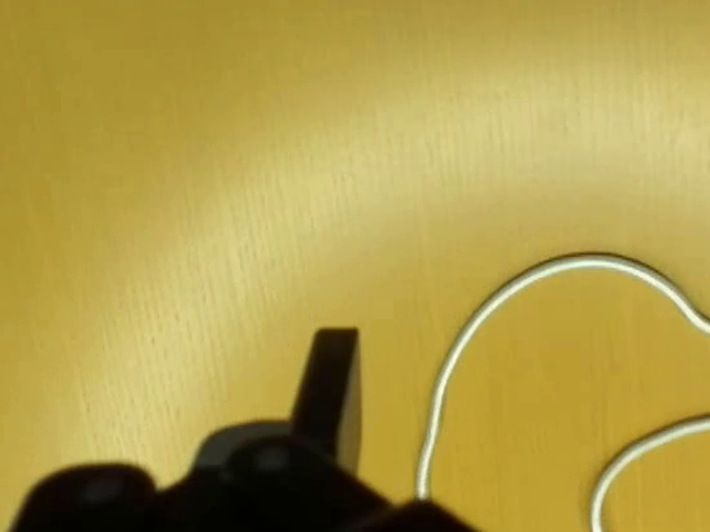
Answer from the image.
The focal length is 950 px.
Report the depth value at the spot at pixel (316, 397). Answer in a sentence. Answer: In camera coordinates, the spot at pixel (316, 397) has a depth of 13.4 cm.
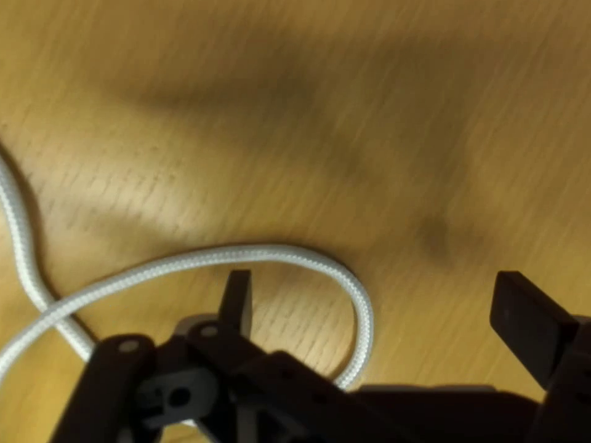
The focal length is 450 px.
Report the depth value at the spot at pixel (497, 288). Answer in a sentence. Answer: In camera coordinates, the spot at pixel (497, 288) has a depth of 15.9 cm.
